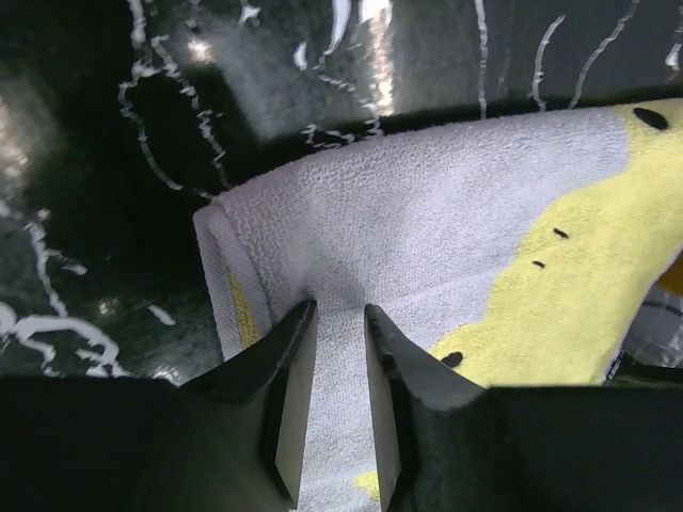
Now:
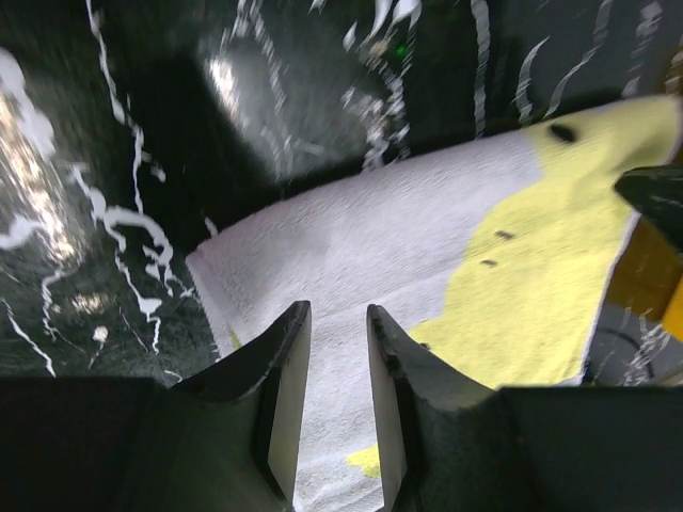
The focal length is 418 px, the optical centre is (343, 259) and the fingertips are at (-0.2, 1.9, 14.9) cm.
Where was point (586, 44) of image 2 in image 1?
[607, 27]
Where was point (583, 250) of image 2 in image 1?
[628, 260]
